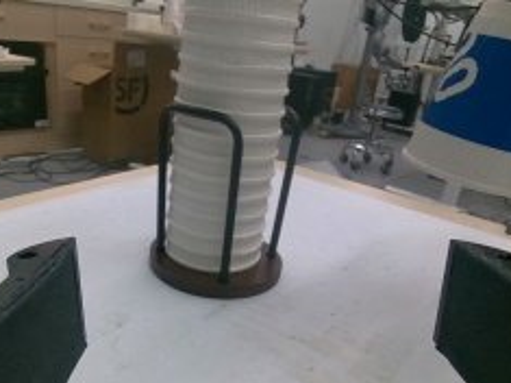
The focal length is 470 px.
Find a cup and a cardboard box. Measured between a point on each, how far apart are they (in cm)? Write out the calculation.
Cup: at (483, 133), depth ≈ 25.3 cm
Cardboard box: at (129, 90), depth ≈ 251.4 cm
Gap in the image plane ≈ 104.1 cm
Depth gap = 251.4 - 25.3 = 226.1 cm
Straight-line distance = √(gap in the image plane² + depth gap²) = √(104.1² + 226.1²) = 248.9 cm
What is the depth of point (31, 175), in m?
2.40
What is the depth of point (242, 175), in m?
0.32
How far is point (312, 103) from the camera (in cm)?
396.8
